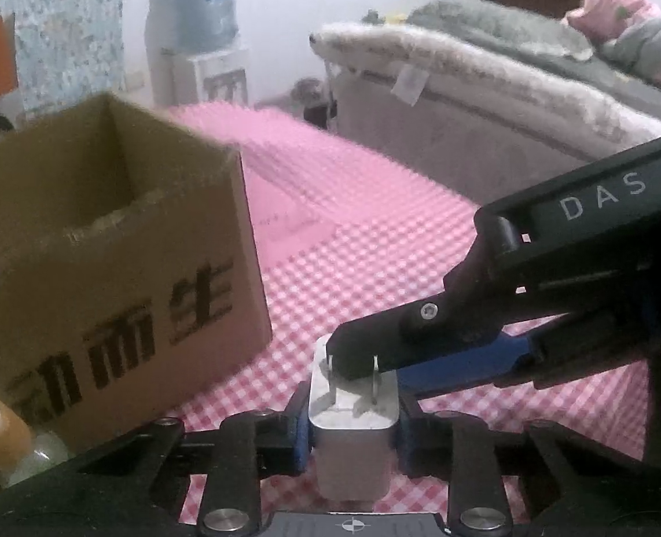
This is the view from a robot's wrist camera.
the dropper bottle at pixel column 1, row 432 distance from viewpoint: 99 millimetres
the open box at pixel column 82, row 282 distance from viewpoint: 134 millimetres
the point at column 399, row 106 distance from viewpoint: 648 millimetres
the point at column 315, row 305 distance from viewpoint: 248 millimetres
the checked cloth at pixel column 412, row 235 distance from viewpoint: 296 millimetres
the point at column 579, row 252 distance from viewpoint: 79 millimetres
